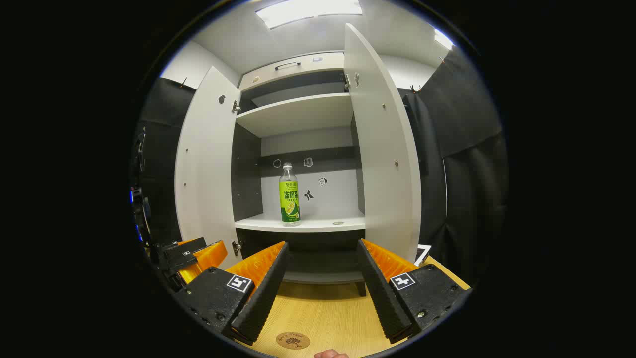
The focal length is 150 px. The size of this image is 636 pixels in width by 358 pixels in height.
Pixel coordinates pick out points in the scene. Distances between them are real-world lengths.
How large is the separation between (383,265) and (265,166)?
2.777ft

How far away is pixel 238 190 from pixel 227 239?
0.25 m

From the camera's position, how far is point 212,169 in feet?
1.40

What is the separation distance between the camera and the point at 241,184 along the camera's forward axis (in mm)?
616

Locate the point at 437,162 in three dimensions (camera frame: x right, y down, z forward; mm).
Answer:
(932, -254, 856)

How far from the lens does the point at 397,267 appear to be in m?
0.09

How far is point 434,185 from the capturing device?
2.885 feet

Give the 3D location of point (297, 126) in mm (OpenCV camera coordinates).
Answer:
(-109, -380, 706)

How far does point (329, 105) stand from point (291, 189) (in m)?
0.41

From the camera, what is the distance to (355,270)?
45.0 centimetres

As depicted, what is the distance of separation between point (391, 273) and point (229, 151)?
658mm

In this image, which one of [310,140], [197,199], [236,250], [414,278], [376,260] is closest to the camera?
[414,278]

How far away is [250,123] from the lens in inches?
23.17

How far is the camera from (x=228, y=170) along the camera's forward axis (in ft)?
1.72

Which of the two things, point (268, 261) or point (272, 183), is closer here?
point (268, 261)

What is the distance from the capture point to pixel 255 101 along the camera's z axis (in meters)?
0.62

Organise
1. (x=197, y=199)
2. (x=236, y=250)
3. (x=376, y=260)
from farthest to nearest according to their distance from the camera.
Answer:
1. (x=236, y=250)
2. (x=197, y=199)
3. (x=376, y=260)

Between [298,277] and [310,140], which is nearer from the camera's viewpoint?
[298,277]

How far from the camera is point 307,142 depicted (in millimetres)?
784

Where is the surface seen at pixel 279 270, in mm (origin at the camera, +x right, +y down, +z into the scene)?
(-34, 77, 109)

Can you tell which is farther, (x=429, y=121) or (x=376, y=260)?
(x=429, y=121)

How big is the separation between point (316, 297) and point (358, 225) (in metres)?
0.36

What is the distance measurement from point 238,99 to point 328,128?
20.49 inches
